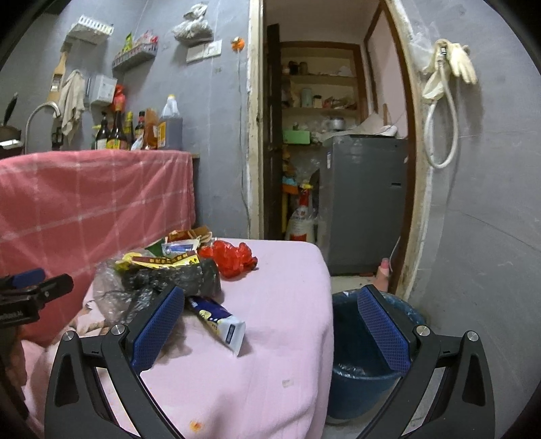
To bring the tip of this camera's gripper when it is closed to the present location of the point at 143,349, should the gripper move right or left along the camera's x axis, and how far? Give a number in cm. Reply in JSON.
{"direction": "left", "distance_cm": 5.1}

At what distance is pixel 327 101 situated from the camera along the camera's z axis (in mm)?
1748

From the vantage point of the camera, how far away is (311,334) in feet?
0.735

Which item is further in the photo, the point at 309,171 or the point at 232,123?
the point at 309,171

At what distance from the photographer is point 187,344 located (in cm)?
20.5

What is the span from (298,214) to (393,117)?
1.104m

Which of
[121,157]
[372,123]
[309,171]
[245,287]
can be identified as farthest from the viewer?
[309,171]

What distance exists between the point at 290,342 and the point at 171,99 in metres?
0.845

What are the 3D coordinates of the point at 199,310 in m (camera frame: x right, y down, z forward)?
(-0.082, 0.102, 0.226)

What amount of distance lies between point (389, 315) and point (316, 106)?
6.921ft

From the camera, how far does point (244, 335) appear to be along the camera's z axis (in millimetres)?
226

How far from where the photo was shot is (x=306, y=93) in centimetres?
174.8

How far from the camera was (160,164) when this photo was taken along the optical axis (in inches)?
21.43

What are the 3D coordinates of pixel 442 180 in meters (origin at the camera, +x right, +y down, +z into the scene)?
(0.719, -0.184, 0.623)

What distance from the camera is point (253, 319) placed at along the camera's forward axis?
248mm

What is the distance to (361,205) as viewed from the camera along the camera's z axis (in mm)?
1090

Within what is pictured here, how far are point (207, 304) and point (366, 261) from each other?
3.832 ft

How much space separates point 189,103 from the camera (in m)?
0.734

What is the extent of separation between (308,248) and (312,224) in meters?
1.254

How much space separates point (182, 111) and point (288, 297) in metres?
0.851

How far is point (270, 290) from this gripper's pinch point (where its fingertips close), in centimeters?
20.1

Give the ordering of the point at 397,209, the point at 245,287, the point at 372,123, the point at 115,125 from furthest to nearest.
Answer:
1. the point at 372,123
2. the point at 397,209
3. the point at 115,125
4. the point at 245,287

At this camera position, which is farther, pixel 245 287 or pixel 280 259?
pixel 280 259

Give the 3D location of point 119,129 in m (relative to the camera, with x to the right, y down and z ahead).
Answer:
(-0.622, -0.399, 0.634)

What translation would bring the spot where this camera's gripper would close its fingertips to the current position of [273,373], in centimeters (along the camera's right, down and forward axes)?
(0.4, 12.4, 5.5)

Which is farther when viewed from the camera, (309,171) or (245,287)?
(309,171)

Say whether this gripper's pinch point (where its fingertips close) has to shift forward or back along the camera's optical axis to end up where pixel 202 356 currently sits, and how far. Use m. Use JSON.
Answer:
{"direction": "forward", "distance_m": 0.062}
